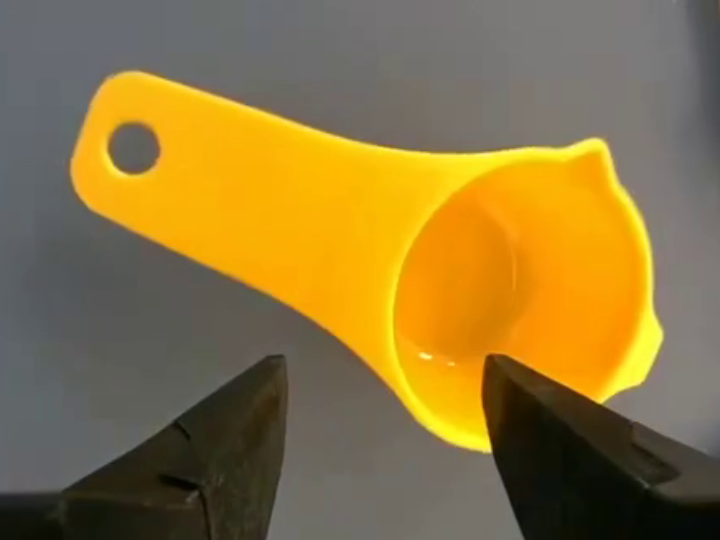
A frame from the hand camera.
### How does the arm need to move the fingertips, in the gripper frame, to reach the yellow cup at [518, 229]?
3.3 centimetres right, 2.4 centimetres up and 4.3 centimetres forward, relative to the hand.

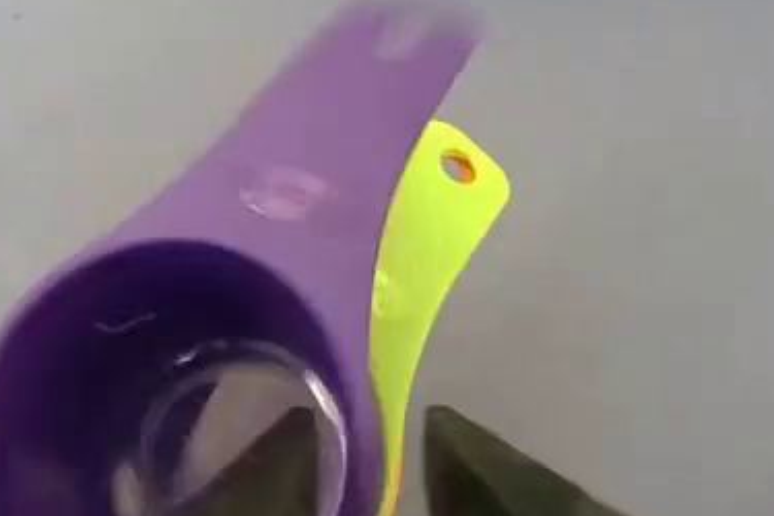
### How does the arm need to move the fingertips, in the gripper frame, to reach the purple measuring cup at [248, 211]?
2.2 centimetres left, 3.1 centimetres up and 2.8 centimetres forward, relative to the hand.

